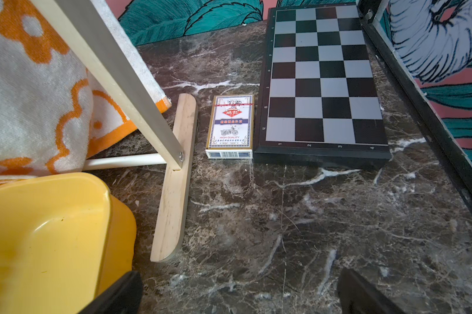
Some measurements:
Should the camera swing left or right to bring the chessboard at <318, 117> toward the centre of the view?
Right.

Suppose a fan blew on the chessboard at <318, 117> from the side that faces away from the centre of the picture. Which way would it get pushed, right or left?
Left.

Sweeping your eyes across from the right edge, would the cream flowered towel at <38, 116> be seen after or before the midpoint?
After.

